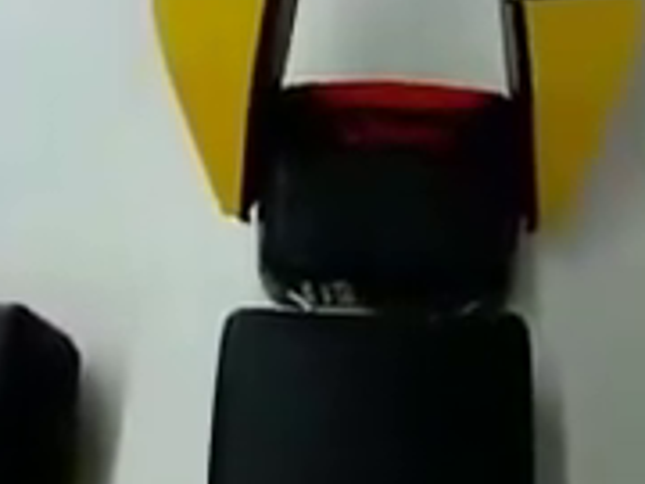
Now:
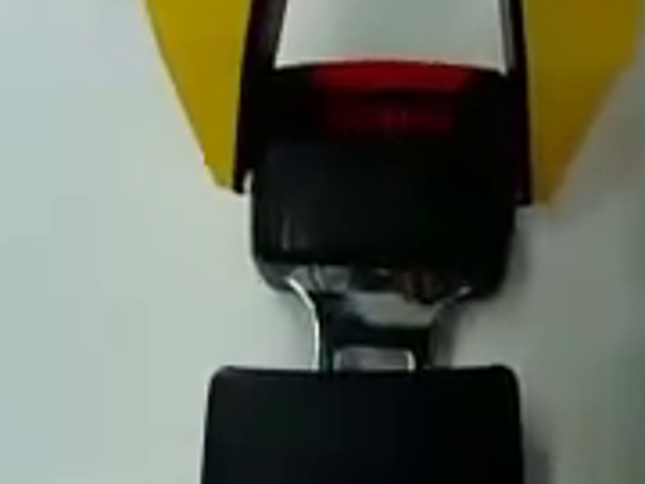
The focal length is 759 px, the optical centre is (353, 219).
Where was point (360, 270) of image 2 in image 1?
moved
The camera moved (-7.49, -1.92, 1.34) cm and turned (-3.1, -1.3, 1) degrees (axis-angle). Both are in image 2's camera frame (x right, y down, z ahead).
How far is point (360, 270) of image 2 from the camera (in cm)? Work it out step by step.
Match in image 1: it moved, so can't triangulate
Estimated depth ≈ 13.8 cm
